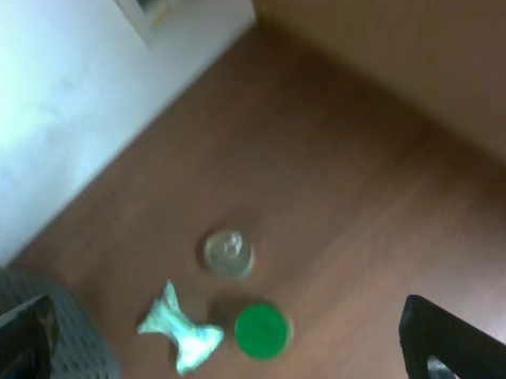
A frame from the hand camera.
* **width (the green lid):** 7 cm.
* **the green lid depth from viewpoint:** 44 cm.
